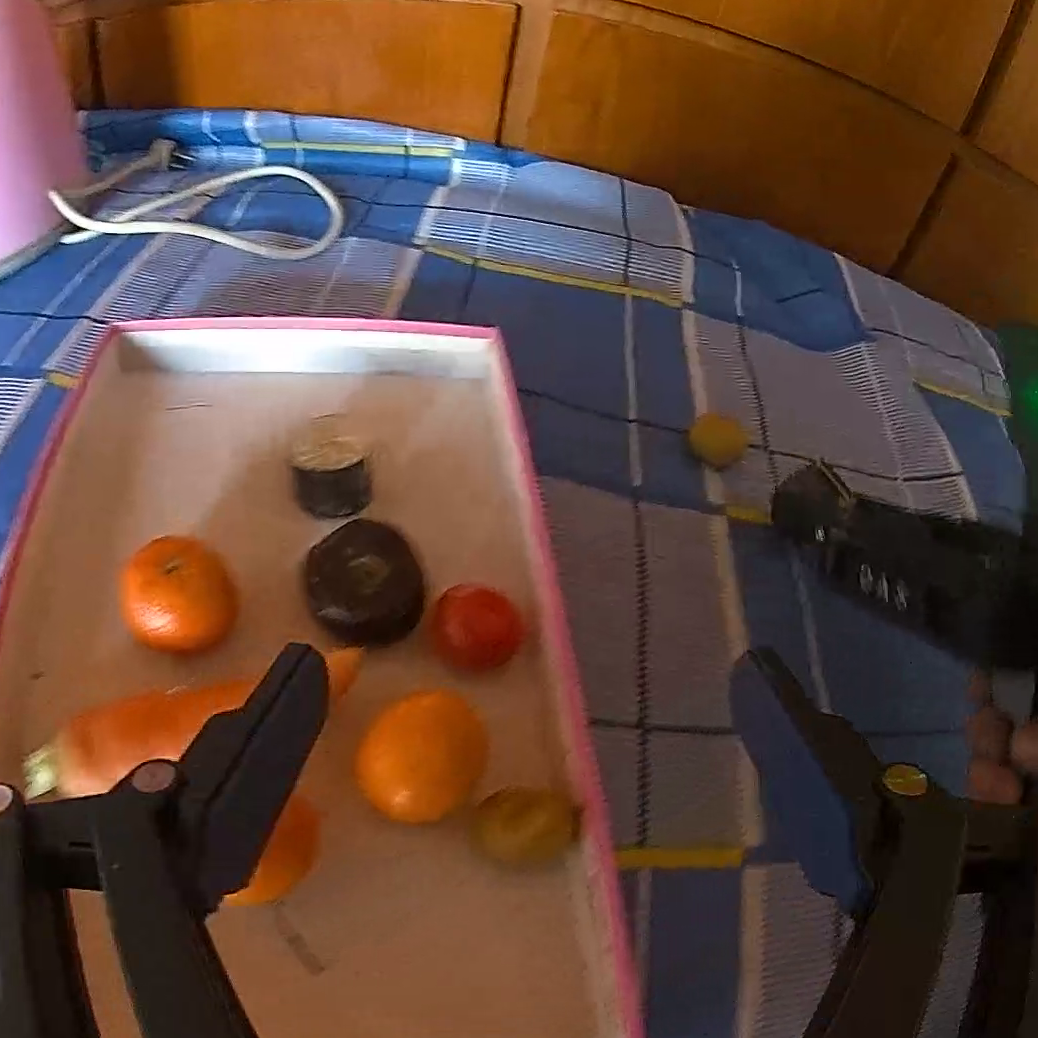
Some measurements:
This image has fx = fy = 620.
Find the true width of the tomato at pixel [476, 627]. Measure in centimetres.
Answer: 3.0cm
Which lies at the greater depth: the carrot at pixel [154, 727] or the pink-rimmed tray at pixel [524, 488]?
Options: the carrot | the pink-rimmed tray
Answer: the pink-rimmed tray
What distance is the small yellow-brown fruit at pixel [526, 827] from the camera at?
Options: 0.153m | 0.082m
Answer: 0.153m
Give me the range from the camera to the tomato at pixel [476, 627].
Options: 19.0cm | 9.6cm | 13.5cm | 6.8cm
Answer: 19.0cm
